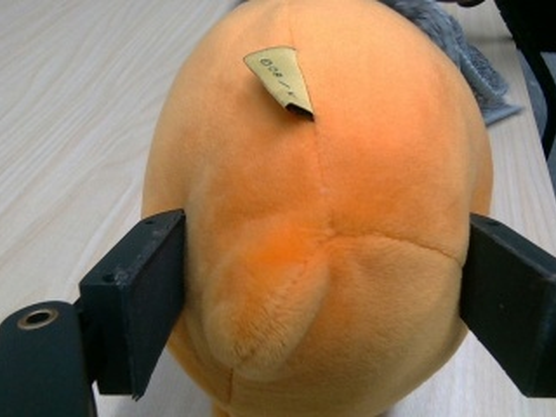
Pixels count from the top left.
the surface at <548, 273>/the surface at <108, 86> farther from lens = The surface at <108, 86>.
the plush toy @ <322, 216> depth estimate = 7 cm.
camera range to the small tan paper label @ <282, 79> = 7 cm.
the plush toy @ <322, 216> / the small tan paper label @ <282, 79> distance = 3 cm.
